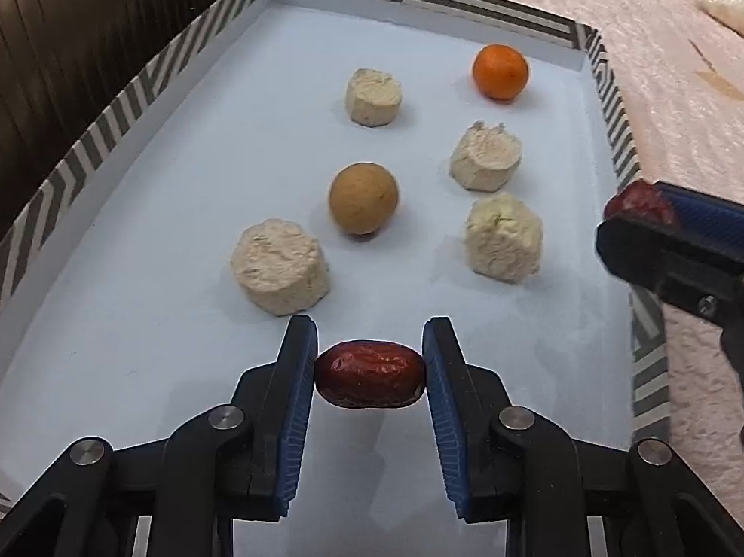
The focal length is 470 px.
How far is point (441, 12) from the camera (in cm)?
27.8
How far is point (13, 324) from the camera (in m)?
0.131
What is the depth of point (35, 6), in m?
0.253
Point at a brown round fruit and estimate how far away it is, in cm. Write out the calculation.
Position in the image: (362, 197)
Endpoints: (336, 223), (388, 172)
Size in pixels = √((388 − 336)² + (223 − 172)²) = 73 px
Physical size ≈ 2.7 cm
Distance = focal length × physical size / size in pixels = 470 × 2.7 / 73 = 17.4 cm
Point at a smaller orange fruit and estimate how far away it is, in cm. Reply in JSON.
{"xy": [500, 68], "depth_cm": 23.0}
